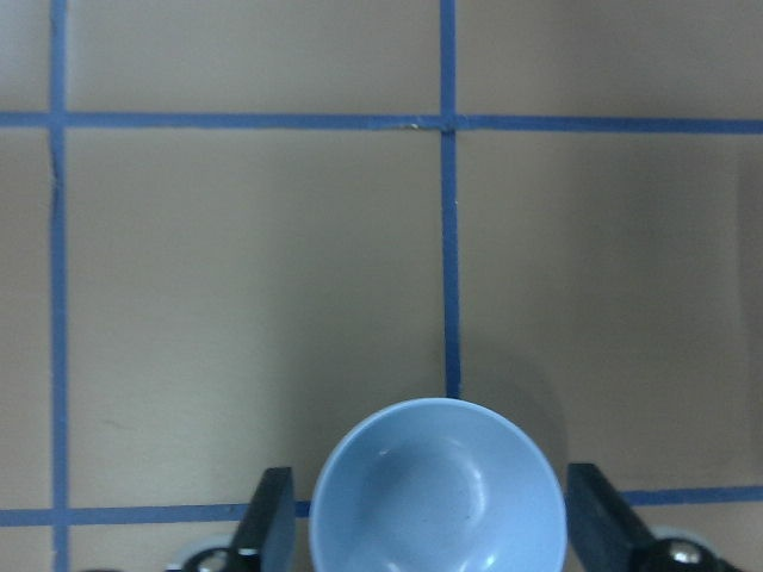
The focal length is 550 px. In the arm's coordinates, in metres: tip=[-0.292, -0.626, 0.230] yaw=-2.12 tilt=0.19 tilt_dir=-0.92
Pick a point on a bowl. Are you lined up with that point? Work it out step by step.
Bowl: at (435, 485)
Going straight down, the gripper lands at: (380, 393)
Gap right in the picture ≈ 0.035 m
Gap up in the picture ≈ -0.058 m
Picture right, in the arm's axes = (cos(yaw), sin(yaw)) = (cos(-2.12), sin(-2.12)) = (-0.522, -0.853)
Picture up, in the arm's axes = (-sin(yaw), cos(yaw)) = (0.853, -0.522)
Move = gap right × picture right + gap up × picture up = 0.035 × (-0.522, -0.853) + (-0.058) × (0.853, -0.522) = (-0.068, 0.000) m
New position = tip + move = (-0.292, -0.626) + (-0.068, 0.000) = (-0.360, -0.626) m
Distance to move = √((-0.068)² + 0.000²) = 0.068 m
Lined up (within 0.02 m)? 0.068 ≥ 0.02, so no
